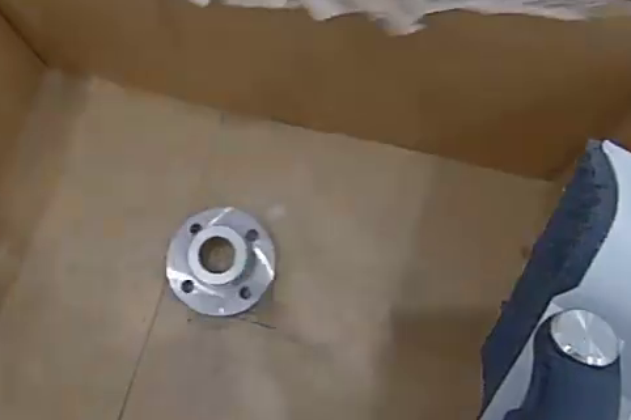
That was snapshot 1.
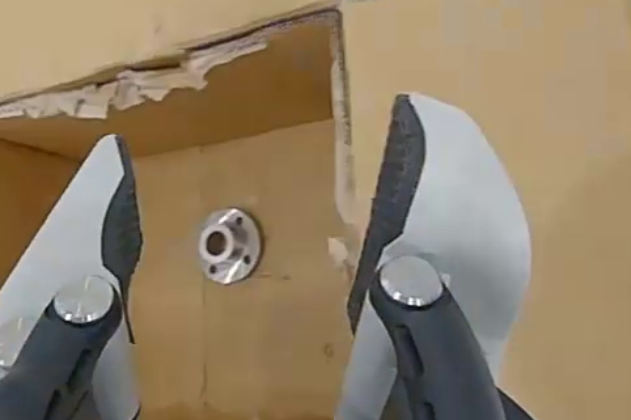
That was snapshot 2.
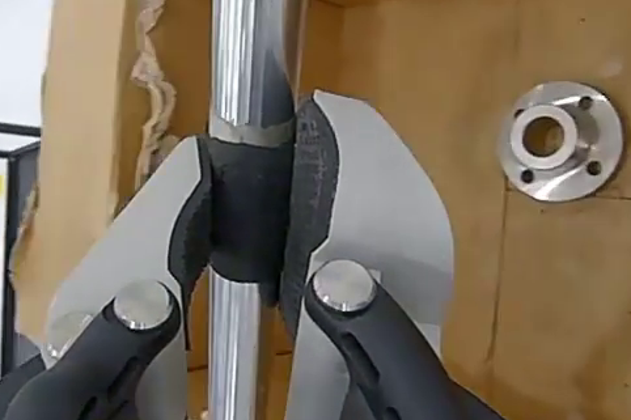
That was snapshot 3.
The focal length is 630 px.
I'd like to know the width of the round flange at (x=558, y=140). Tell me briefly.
Around 53 mm across.
